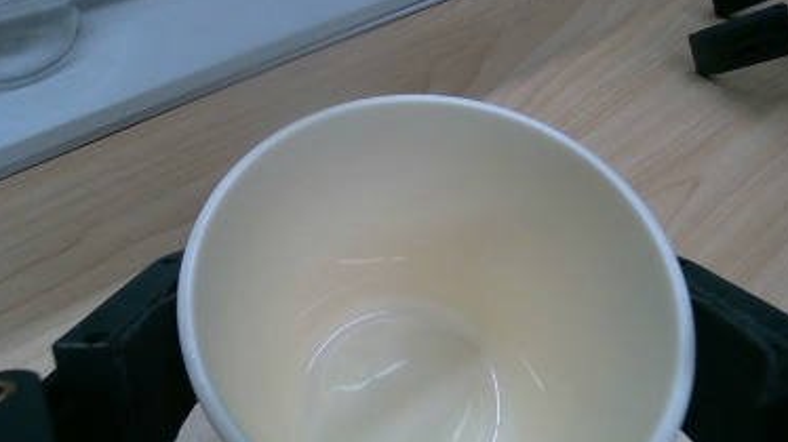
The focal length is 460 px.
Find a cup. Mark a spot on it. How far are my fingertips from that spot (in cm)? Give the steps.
Where the fingertips would meet: pixel (410, 270), depth ~ 11.4 cm
Cup: pixel (430, 280), depth ~ 12.2 cm
Forward = object depth - fingertip depth = 12.2 - 11.4 = 0.8 cm
Right of the fingertips ~ 0.6 cm
Down from the fingertips ~ 0.3 cm
Straight-line distance = sqrt(forward**2 + right**2 + down**2) = sqrt(0.8**2 + 0.6**2 + 0.3**2) = 1.0 cm
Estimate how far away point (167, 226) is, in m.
0.188
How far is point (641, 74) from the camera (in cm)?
25.1
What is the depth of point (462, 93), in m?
0.239
